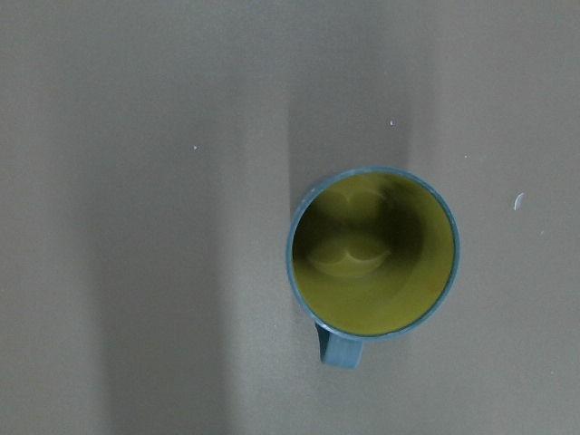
Find the distance between the cup and the camera. Roughly is fine.
about 29 centimetres
Please estimate how far point (x=311, y=263) lies from point (x=198, y=108). Roughly is fine.
about 13 centimetres
